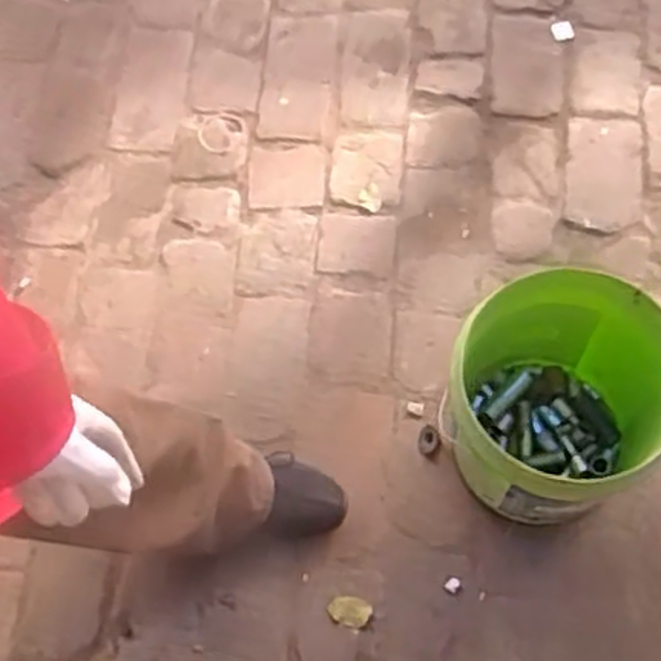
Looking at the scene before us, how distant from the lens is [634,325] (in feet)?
3.472

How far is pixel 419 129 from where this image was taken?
4.650ft

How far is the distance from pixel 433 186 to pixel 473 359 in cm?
30.5

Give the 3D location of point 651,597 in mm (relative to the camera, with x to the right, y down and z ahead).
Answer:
(398, 332, 1104)

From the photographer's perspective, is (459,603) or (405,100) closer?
(459,603)

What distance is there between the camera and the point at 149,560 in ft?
3.803

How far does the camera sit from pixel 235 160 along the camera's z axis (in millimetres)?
1432

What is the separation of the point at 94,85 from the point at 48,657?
0.859m

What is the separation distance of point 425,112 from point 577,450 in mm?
570

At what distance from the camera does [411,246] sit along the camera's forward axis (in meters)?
1.358

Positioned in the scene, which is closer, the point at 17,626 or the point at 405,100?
the point at 17,626

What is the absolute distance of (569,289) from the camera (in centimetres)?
105.6

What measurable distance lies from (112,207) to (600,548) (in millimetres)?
853

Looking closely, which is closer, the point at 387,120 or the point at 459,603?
the point at 459,603

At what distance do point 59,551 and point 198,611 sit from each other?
0.654ft

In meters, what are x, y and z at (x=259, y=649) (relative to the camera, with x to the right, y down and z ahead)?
(-0.089, 0.402, 1.119)

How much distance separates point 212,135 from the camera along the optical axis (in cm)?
145.8

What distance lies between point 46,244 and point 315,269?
0.404m

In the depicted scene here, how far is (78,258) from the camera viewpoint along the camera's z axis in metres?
1.404

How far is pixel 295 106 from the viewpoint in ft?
4.768

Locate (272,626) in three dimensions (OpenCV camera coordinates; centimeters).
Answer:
(-7.3, 37.3, 112.2)
